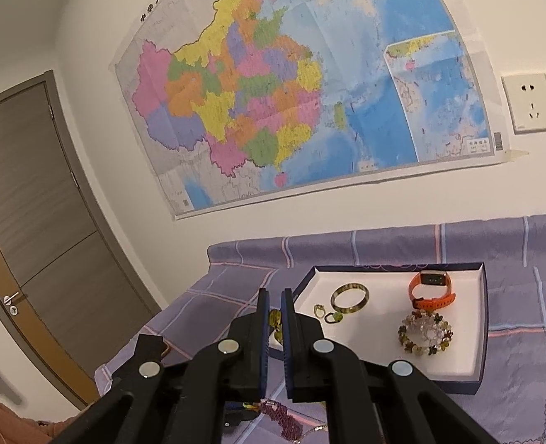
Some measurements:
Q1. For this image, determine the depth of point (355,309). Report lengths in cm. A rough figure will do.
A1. It's roughly 35 centimetres from the lens.

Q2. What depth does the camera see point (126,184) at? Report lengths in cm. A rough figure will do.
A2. Looks like 101 centimetres.

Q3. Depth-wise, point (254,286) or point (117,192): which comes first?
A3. Point (254,286) is closer to the camera.

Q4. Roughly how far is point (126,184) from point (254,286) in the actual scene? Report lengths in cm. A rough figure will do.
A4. Around 85 centimetres.

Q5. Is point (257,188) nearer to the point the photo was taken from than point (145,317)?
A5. yes

